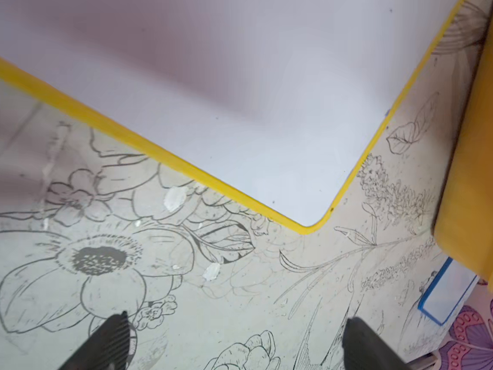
Query: how far is the yellow-rimmed whiteboard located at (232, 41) away from the gripper tips
In m, please.
Result: About 0.108 meters from the yellow-rimmed whiteboard.
